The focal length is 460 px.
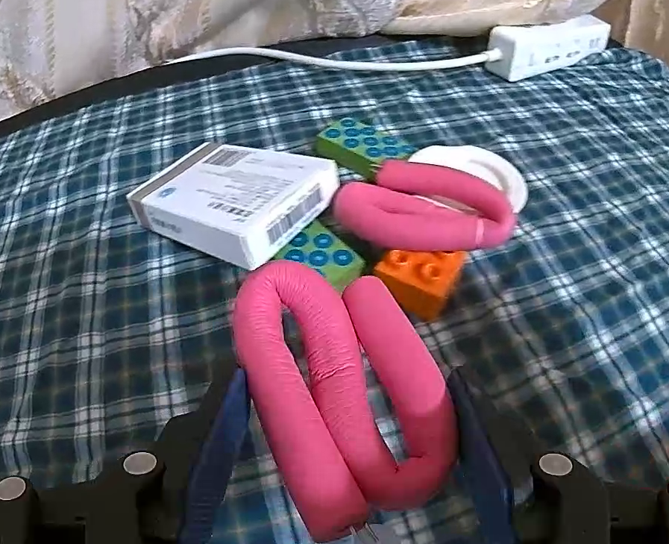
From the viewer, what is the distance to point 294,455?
98 mm

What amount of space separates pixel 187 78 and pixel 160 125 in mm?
80

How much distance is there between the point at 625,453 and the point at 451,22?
372 mm

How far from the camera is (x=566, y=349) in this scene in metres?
0.186

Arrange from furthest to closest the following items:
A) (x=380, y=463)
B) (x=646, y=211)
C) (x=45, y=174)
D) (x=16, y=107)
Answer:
(x=16, y=107)
(x=45, y=174)
(x=646, y=211)
(x=380, y=463)

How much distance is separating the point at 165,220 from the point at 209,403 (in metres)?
0.141

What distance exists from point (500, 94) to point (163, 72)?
300 millimetres

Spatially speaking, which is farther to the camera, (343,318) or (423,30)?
(423,30)

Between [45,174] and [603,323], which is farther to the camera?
[45,174]

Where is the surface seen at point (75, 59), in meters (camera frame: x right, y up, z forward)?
(-0.240, 0.192, 0.341)

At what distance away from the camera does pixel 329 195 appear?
21.5cm

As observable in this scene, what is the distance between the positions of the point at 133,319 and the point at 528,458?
7.19 inches

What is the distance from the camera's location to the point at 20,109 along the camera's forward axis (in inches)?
14.15

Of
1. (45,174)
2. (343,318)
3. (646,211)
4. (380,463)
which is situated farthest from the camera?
(45,174)

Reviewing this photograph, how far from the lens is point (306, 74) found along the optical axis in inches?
14.34

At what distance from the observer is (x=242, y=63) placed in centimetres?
37.6

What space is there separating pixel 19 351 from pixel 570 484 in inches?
9.20

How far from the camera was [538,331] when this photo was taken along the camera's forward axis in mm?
192

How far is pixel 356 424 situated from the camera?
10.3 cm

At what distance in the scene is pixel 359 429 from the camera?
103 millimetres

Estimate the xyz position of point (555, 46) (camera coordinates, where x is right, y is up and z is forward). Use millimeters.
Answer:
(207, 210, 357)

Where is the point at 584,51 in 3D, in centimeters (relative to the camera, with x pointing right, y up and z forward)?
(26.1, 22.8, 38.9)

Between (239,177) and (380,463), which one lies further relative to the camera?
(239,177)
